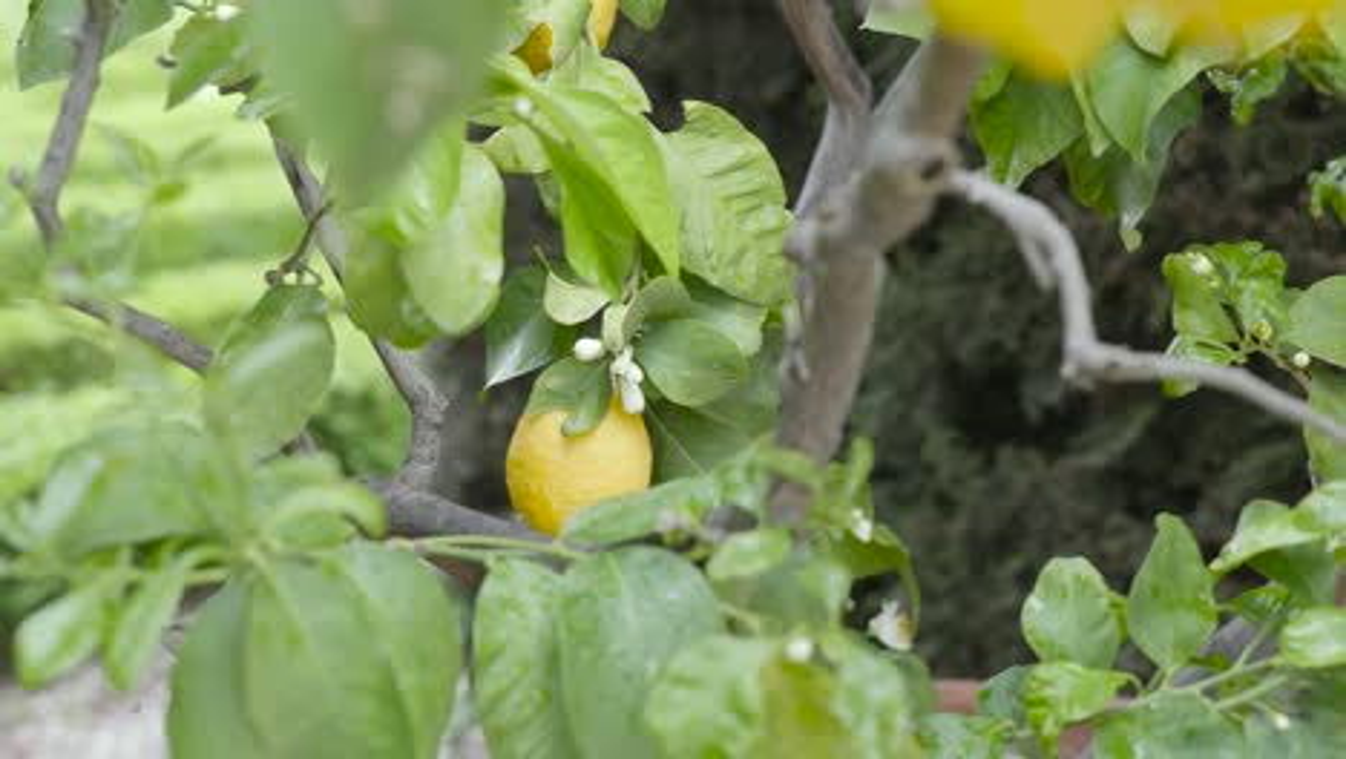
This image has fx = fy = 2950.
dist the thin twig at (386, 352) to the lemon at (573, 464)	0.7 ft.
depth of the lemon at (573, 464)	4.2 ft.
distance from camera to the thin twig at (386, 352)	4.7 ft.
